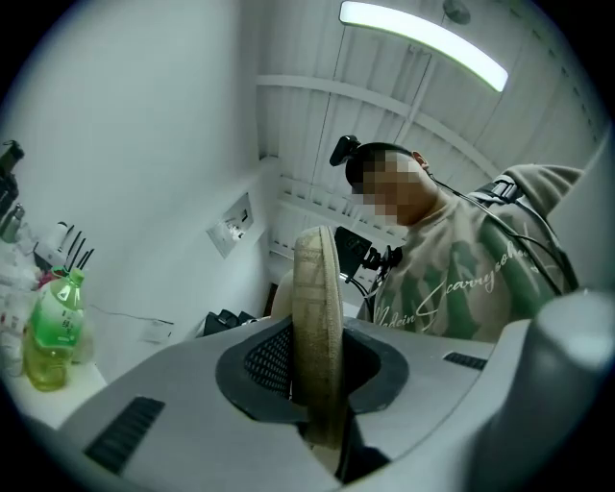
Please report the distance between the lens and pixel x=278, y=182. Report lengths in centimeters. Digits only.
201.5

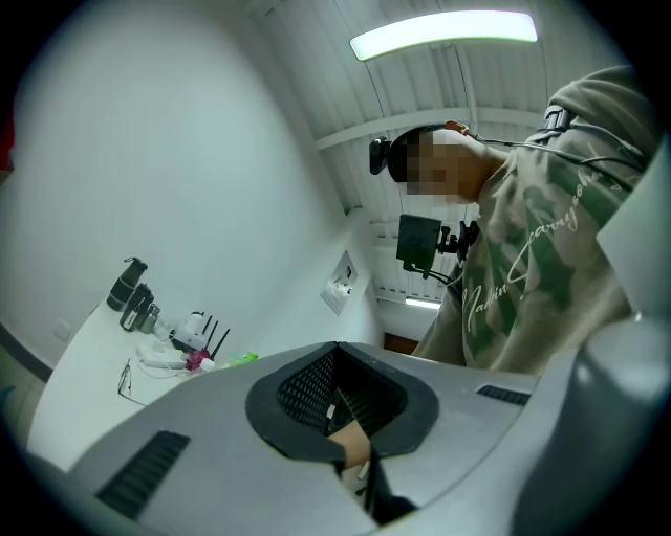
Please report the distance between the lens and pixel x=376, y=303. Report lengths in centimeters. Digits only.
386.6

